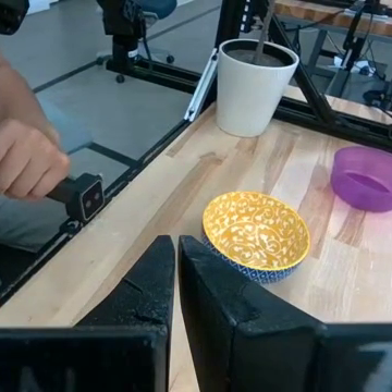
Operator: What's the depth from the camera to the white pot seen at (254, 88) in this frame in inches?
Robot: 22.7
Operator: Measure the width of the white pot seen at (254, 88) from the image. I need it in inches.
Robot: 4.4
